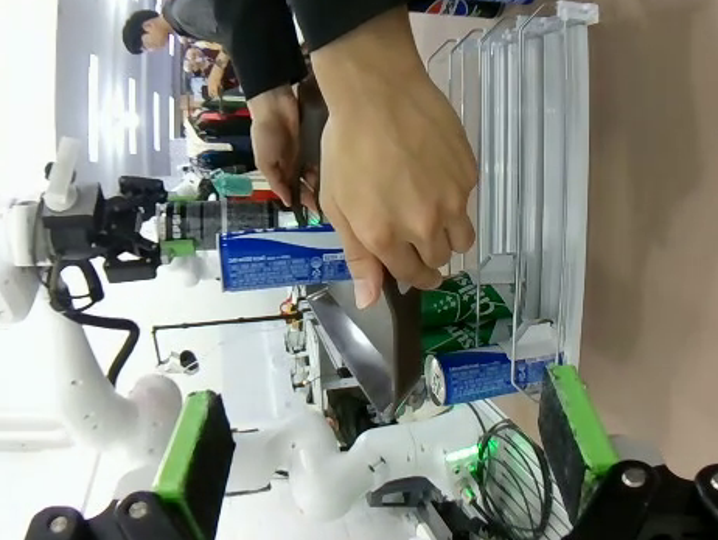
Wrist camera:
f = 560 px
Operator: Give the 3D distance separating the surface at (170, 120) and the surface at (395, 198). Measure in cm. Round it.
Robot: 688 cm
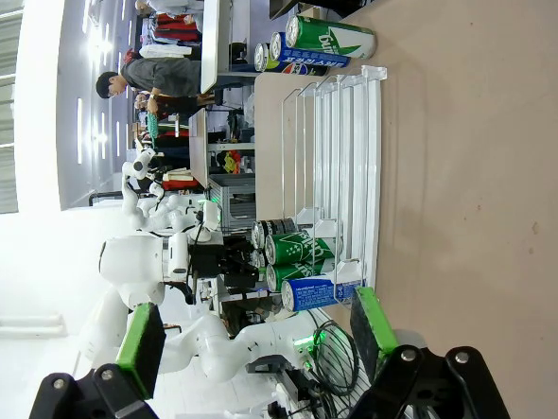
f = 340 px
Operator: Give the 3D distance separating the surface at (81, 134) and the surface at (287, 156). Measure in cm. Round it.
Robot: 420 cm
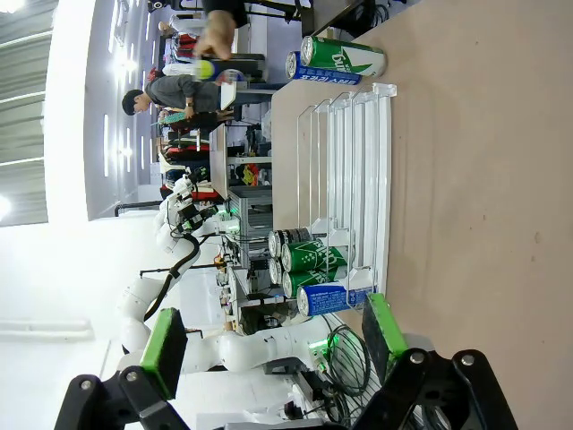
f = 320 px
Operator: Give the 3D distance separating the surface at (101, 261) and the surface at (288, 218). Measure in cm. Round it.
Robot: 345 cm
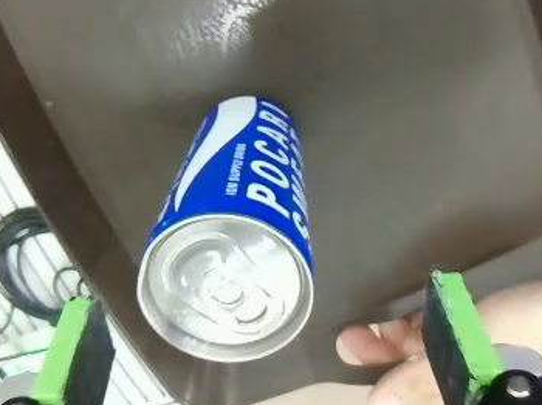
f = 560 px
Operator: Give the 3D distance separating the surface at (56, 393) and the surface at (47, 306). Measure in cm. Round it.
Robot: 71 cm
